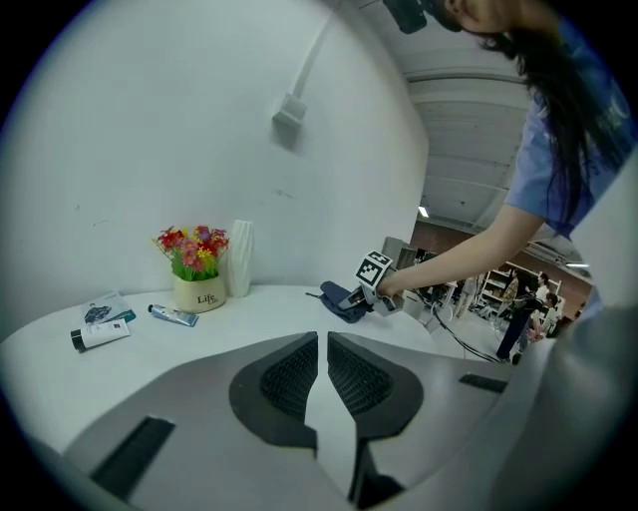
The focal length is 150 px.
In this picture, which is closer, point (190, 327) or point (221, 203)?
point (190, 327)

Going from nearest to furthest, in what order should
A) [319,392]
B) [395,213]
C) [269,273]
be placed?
[319,392] → [269,273] → [395,213]

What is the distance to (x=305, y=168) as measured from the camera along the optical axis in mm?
491

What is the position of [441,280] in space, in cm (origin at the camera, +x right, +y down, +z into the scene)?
(27.9, 5.4, 29.4)

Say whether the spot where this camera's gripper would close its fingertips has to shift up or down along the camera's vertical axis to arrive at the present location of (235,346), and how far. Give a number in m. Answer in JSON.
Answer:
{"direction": "down", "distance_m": 0.116}

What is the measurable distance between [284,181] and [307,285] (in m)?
0.45

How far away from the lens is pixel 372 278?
34.6 cm

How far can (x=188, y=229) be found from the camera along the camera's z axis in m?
0.31

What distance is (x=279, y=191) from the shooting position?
1.495ft

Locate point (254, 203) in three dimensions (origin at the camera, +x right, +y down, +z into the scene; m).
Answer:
(-0.198, -0.163, 0.414)

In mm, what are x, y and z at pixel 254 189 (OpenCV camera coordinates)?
(-195, -202, 400)

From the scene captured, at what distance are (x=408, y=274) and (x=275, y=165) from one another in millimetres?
490

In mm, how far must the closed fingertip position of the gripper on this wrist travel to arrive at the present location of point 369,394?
56

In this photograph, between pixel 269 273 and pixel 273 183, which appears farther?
pixel 269 273

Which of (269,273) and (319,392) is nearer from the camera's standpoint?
(319,392)

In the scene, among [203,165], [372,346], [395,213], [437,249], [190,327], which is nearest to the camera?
[372,346]

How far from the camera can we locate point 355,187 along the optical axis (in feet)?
2.33

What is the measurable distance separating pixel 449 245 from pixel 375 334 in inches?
220.34

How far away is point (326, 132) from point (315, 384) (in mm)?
761

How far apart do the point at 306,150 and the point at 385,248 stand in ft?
3.16

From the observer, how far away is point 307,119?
42.1 cm

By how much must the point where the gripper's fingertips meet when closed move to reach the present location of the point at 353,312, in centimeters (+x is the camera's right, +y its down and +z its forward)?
(8.5, 10.6, 30.5)

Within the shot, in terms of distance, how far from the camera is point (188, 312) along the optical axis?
0.860 ft

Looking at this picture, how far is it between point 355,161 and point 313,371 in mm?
805

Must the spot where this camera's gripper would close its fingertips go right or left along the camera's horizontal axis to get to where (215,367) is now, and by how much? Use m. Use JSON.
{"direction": "left", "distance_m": 0.057}

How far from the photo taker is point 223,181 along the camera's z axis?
0.34m

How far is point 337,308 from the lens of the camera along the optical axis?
0.44 metres
